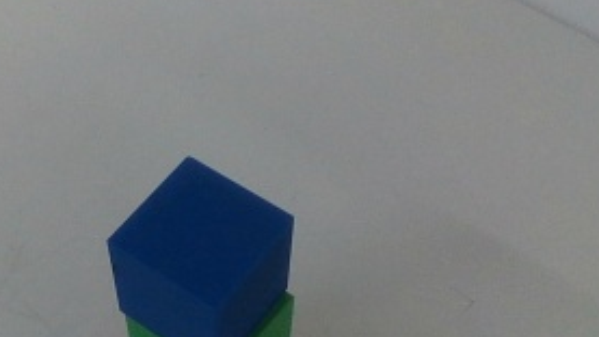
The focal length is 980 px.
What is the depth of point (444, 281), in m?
0.524
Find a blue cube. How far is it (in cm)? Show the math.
Pixel: (202, 240)
Endpoints: (153, 329), (247, 190)
Apparent span = √((247 − 153)² + (329 − 190)²) = 168 px
True span ≈ 6.5 cm
Depth = focal length × true span ÷ apparent span = 980 × 6.5 ÷ 168 = 37.9 cm
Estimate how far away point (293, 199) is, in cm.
54.4
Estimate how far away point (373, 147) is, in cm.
56.1
